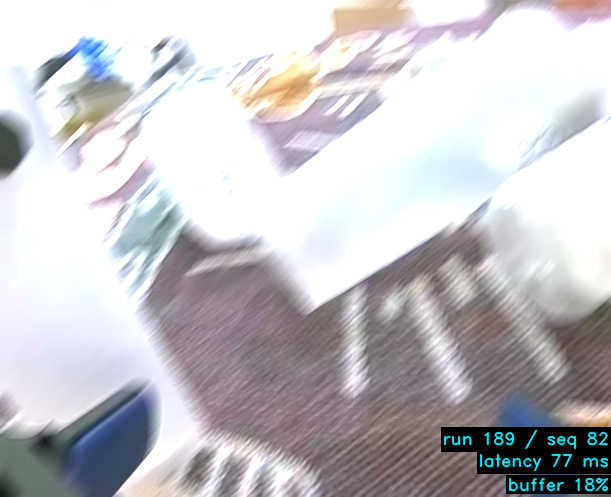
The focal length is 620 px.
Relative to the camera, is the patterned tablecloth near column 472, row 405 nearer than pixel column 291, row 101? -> Yes.
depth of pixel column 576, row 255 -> From the lens, pixel column 576, row 255 is about 8 inches away.
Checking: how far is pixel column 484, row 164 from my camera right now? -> Relative to the camera, pixel column 484, row 164 sits at a depth of 11 inches.
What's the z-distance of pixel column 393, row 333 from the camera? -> In camera coordinates, pixel column 393, row 333 has a depth of 10 inches.
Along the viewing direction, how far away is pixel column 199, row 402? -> From where the picture was taken, pixel column 199, row 402 is about 10 inches away.
